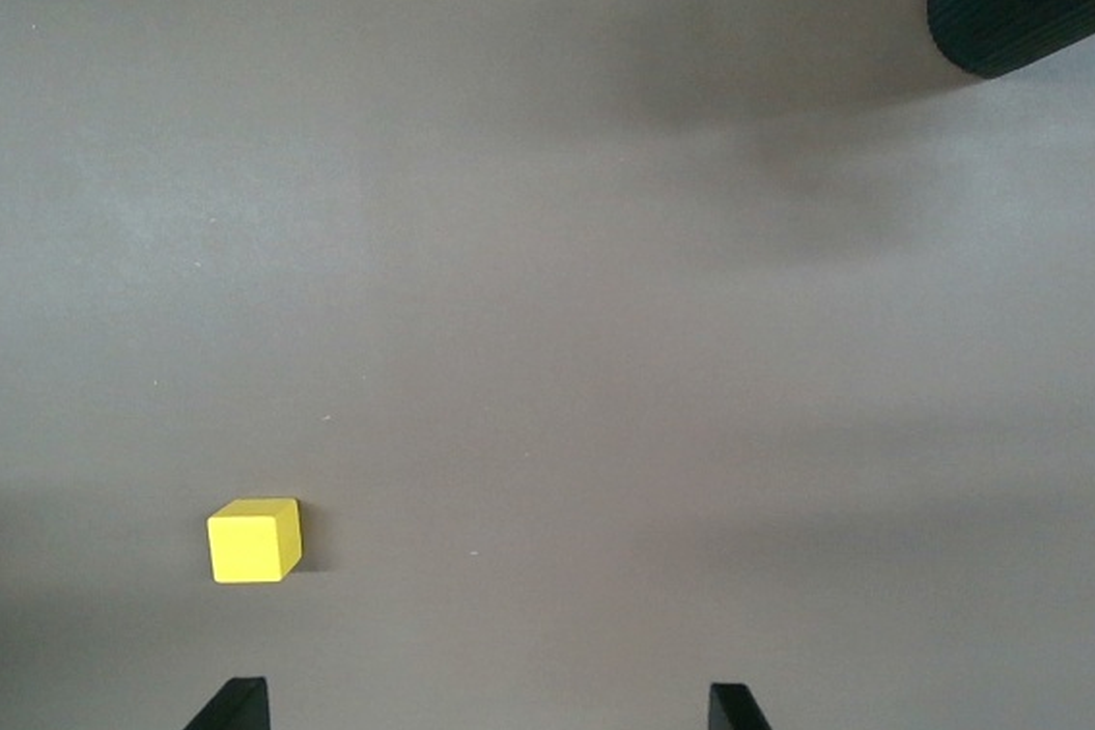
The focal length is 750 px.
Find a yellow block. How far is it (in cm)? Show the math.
Location: (255, 539)
Opposite edges: (209, 539), (302, 539)
Apparent span = 302 - 209 = 93 px
Physical span ~ 6.5 cm
Depth = focal length * physical span / apparent span = 750 * 6.5 / 93 = 52.4 cm
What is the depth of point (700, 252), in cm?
53.7
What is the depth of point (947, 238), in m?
0.533
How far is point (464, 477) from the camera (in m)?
0.569
